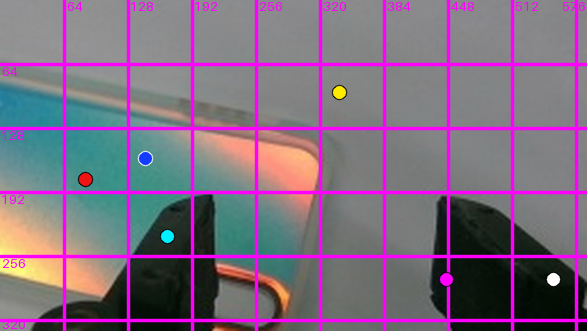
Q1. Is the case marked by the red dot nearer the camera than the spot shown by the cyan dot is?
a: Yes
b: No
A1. b

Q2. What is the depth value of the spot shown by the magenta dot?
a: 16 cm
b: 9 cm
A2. b

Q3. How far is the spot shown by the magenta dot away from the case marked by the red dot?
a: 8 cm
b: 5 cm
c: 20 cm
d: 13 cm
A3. d

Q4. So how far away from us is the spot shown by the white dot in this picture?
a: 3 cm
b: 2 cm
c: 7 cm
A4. c

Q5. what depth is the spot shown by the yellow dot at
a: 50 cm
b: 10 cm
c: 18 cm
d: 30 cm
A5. c

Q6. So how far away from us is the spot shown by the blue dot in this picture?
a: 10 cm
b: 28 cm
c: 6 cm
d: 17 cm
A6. d

